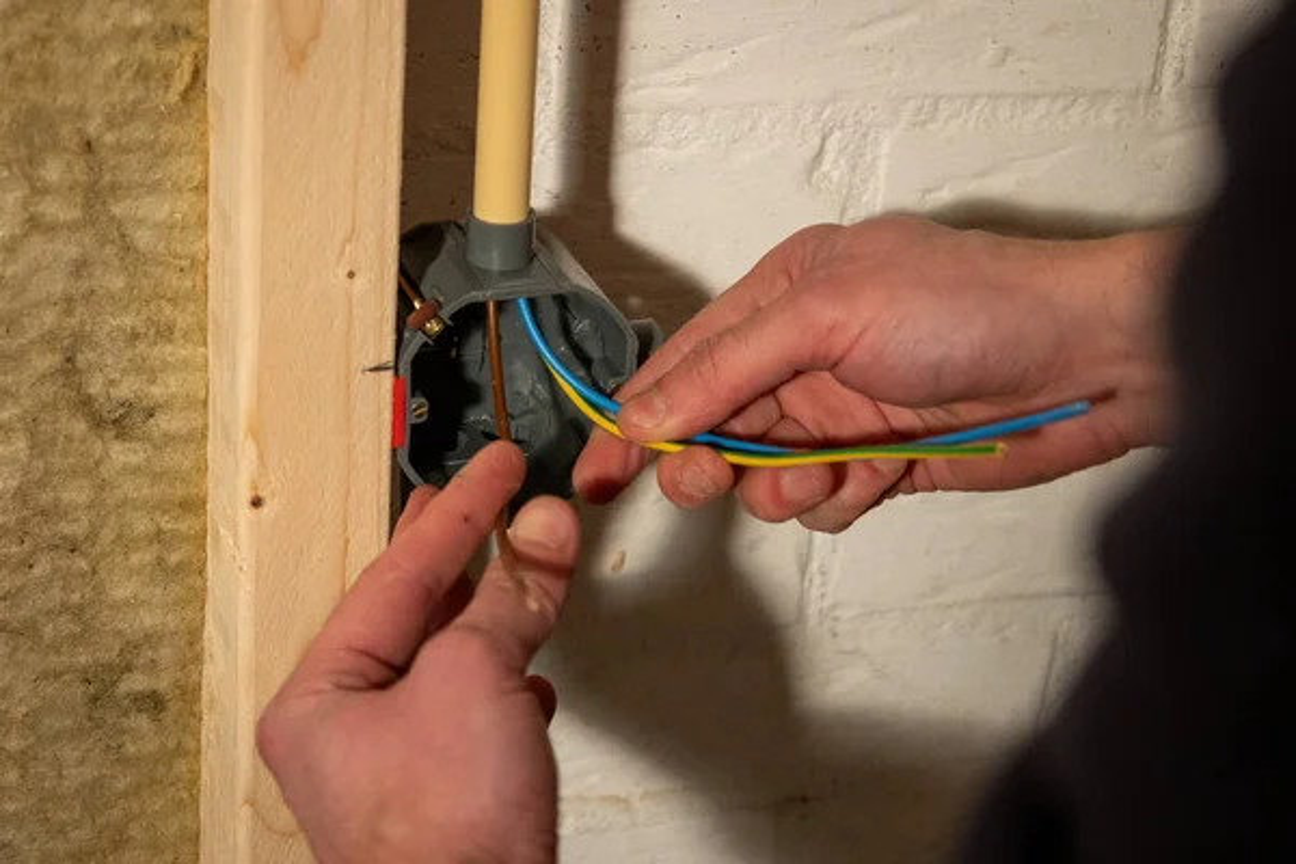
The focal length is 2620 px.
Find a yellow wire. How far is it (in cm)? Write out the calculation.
Location: (744, 456)
Endpoints: (554, 379), (1003, 448)
Size in the image = sqrt((1003 - 554)^2 + (448 - 379)^2) = 454 px
True size ≈ 12.9 cm
Depth = focal length * true size / size in the image = 2620 * 12.9 / 454 = 74.4 cm
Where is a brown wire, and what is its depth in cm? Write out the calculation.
Location: (502, 437)
Endpoints: (491, 301), (528, 603)
Size in the image = sqrt((528 - 491)^2 + (603 - 301)^2) = 304 px
True size ≈ 8.2 cm
Depth = focal length * true size / size in the image = 2620 * 8.2 / 304 = 70.7 cm
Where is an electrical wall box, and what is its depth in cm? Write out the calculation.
Location: (465, 361)
Endpoints: (398, 500), (582, 268)
Size in the image = sqrt((582 - 398)^2 + (500 - 268)^2) = 296 px
True size ≈ 8.5 cm
Depth = focal length * true size / size in the image = 2620 * 8.5 / 296 = 75.2 cm
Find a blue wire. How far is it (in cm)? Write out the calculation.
Location: (783, 450)
Endpoints: (541, 355), (1085, 411)
Size in the image = sqrt((1085 - 541)^2 + (411 - 355)^2) = 547 px
True size ≈ 15.2 cm
Depth = focal length * true size / size in the image = 2620 * 15.2 / 547 = 72.8 cm
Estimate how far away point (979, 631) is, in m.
0.939
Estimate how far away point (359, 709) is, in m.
0.665
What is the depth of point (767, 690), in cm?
91.2
